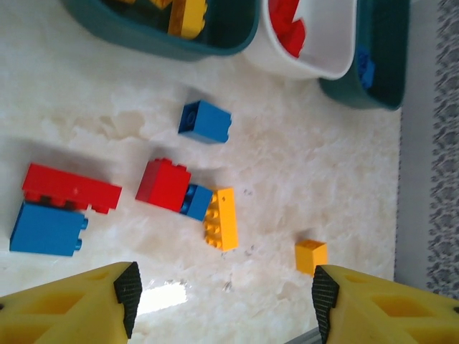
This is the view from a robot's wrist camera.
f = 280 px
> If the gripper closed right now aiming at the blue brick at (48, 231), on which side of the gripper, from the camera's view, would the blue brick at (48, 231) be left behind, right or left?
left
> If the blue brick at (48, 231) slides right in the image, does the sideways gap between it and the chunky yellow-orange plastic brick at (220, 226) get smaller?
yes
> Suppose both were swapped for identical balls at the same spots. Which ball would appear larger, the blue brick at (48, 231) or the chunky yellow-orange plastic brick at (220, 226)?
the blue brick
